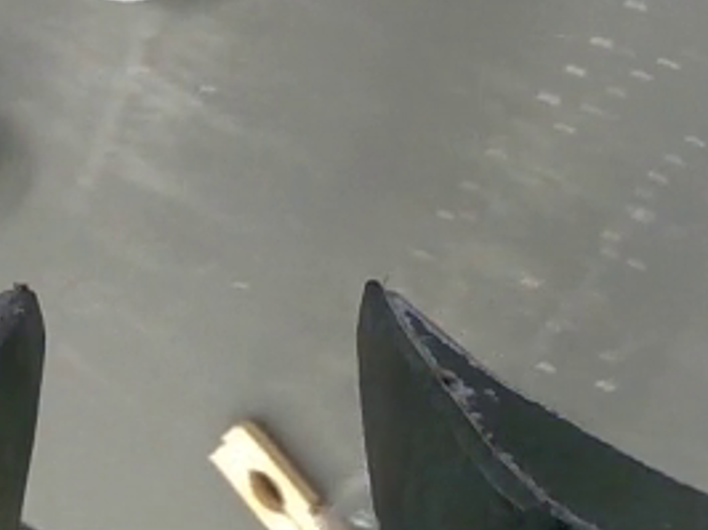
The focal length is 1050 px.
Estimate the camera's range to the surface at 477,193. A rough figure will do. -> 36 cm
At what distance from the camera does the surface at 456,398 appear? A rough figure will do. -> 11 cm
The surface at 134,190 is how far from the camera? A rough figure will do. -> 39 cm
